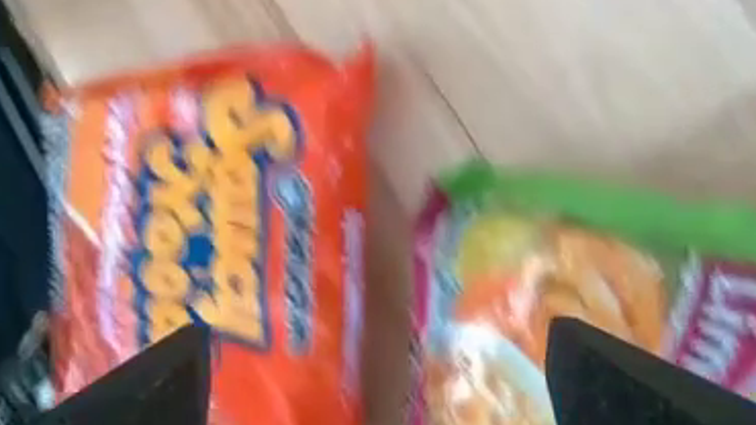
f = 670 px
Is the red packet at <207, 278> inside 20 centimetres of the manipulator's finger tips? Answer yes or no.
Yes.
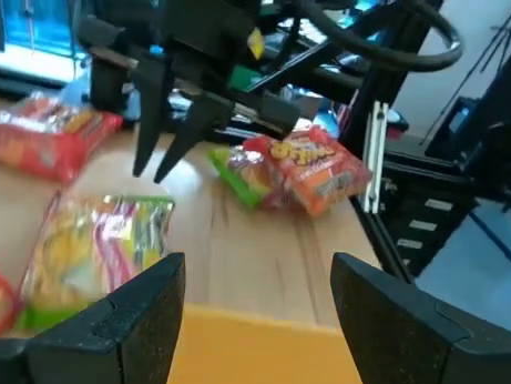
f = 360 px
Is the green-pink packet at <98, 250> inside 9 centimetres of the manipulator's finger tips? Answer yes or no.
No.
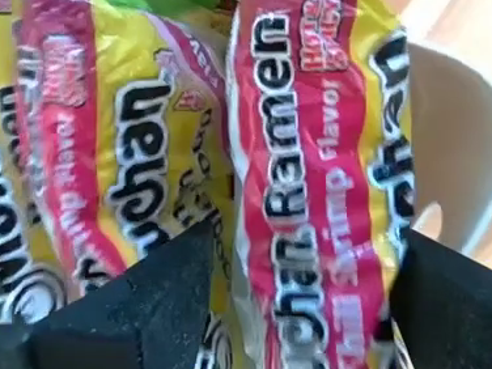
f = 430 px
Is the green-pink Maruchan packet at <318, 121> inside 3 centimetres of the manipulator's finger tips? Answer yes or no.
No.
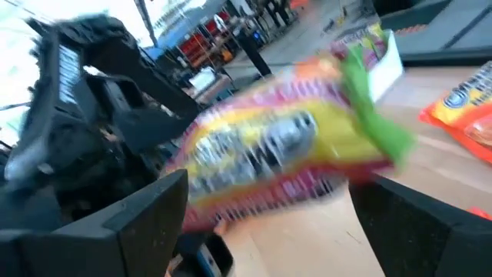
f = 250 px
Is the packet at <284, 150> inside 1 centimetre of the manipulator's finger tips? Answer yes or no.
No.
